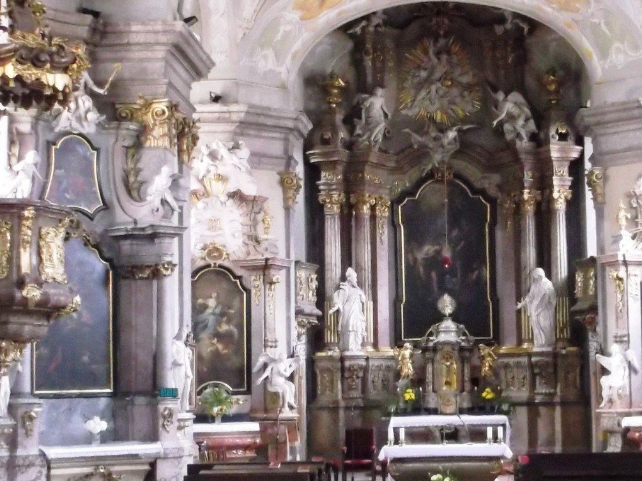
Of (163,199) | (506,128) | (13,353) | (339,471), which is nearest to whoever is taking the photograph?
(13,353)

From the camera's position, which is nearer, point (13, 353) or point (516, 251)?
point (13, 353)

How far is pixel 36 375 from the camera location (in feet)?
51.7

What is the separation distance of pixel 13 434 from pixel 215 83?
9800 mm

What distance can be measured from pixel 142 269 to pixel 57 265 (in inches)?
159

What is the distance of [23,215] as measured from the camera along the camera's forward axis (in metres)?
12.4

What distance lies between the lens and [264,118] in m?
23.0

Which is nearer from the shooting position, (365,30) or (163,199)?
(163,199)

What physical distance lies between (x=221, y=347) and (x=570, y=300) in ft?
22.1

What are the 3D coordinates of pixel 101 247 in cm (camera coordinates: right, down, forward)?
(-279, 10, 1677)

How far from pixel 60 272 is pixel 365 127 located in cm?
1269

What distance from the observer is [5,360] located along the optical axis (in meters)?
12.7

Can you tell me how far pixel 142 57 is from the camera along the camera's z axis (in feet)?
55.5

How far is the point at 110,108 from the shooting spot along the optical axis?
17004 millimetres

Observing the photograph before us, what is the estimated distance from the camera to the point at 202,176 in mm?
21765

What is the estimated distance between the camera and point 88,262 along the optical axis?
16649mm

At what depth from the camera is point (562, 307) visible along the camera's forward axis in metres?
24.1

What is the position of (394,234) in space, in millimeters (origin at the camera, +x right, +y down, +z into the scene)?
(1458, -119, 25522)

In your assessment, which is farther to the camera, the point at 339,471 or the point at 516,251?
the point at 516,251

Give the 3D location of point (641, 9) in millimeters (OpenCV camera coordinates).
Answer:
(5335, -3857, 21306)

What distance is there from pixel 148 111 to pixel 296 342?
723cm

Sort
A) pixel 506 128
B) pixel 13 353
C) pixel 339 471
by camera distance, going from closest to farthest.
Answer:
pixel 13 353
pixel 339 471
pixel 506 128

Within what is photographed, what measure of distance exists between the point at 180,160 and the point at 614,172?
28.7 feet
